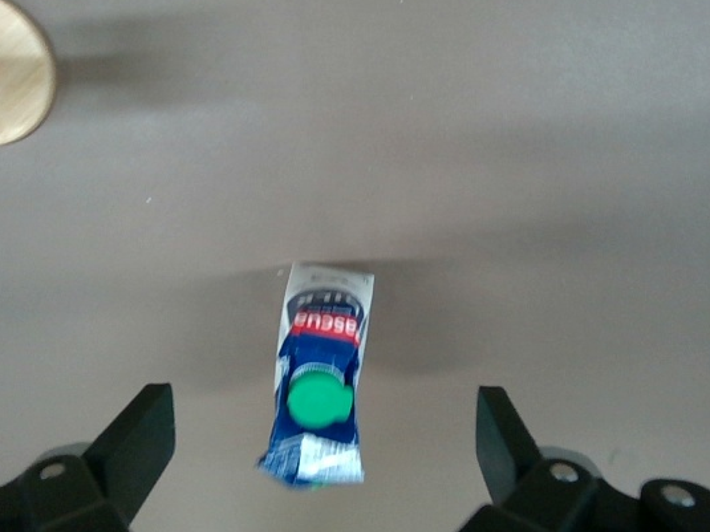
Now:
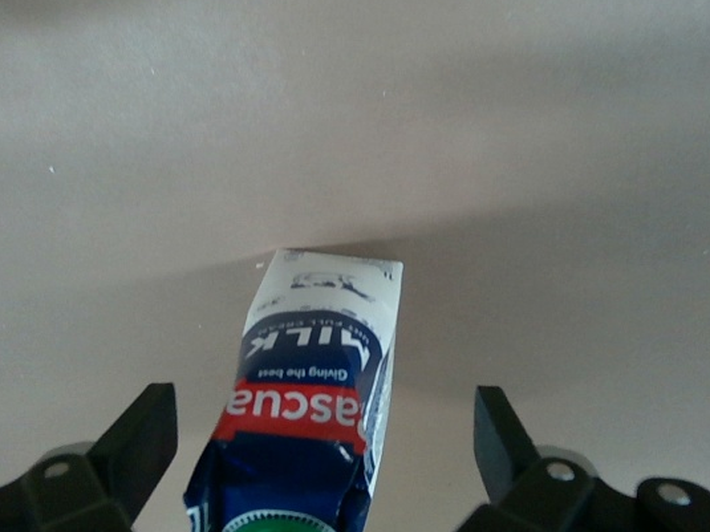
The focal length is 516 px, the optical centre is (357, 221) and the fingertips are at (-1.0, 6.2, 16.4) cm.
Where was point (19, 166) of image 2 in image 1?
[126, 196]
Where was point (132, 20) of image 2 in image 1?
[215, 110]
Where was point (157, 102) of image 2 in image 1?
[225, 161]
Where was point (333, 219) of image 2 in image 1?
[332, 244]
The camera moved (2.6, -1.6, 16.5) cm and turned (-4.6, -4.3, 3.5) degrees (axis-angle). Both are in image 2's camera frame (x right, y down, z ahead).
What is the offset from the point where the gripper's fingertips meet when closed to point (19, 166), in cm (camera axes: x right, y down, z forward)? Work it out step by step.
Match in image 1: (126, 196)
Lens distortion: small
With the camera's turn undone = (126, 196) rotated by (4.6, 4.3, -3.5) degrees = (168, 168)
Disparity in x = 168 - 19 = 149 px
Pixels from centre = 168 - 357 = -189 px
Depth = (focal length * move right - pixels from centre * move ahead) / disparity = (516 * 2.6 - (-189) * 16.5) / 149 = (1341.6 - (-3118.5)) / 149 = 4460.1 / 149 = 29.9 cm
Right of the camera: about -19.8 cm
Down from the camera: about -3.3 cm
From the fingertips = (right, down, depth) - fingertips = (-19.8, -3.3, 29.9) - (-1.0, 6.2, 16.4) = (-18.8, -9.5, 13.5) cm
Would the fingertips close on that exact spot? no
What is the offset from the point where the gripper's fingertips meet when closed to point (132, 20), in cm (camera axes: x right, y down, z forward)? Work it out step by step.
Match in image 1: (215, 110)
Lens distortion: small
With the camera's turn undone = (215, 110) rotated by (4.6, 4.3, -3.5) degrees = (246, 76)
Disparity in x = 246 - 132 = 114 px
Pixels from centre = 246 - 357 = -111 px
Depth = (focal length * move right - pixels from centre * move ahead) / disparity = (516 * 2.6 - (-111) * 16.5) / 114 = (1341.6 - (-1831.5)) / 114 = 3173.1 / 114 = 27.8 cm
Right of the camera: about -12.3 cm
Down from the camera: about -11.0 cm
From the fingertips = (right, down, depth) - fingertips = (-12.3, -11.0, 27.8) - (-1.0, 6.2, 16.4) = (-11.3, -17.2, 11.4) cm
Would the fingertips close on that exact spot? no
